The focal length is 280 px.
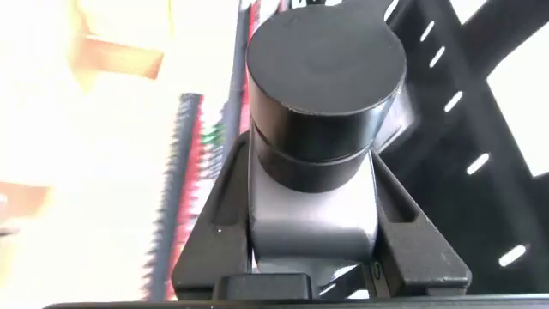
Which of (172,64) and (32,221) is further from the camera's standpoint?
(172,64)

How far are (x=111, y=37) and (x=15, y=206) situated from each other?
0.547 m

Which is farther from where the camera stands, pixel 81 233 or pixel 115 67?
pixel 115 67

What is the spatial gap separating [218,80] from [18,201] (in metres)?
0.672

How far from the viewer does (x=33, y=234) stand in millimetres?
674

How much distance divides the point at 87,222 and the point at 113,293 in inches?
9.04

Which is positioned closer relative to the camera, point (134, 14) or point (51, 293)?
point (51, 293)

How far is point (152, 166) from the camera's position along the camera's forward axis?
2.450 feet

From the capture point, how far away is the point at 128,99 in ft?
3.013

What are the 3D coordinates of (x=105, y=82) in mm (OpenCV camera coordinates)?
(-553, -238, 929)

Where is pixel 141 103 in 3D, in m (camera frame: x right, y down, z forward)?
(-0.429, -0.168, 0.923)

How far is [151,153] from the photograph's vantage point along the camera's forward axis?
2.408 feet

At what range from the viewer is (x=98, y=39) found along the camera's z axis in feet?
2.827

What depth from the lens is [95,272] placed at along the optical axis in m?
0.666

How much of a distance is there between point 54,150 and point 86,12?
16.58 inches

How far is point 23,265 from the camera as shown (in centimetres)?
64.6

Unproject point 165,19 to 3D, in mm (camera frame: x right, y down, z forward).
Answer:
(-315, -397, 822)

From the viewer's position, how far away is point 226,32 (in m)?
1.186

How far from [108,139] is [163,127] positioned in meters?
0.171

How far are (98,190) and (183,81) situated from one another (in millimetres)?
474

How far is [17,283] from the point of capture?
62.8 centimetres
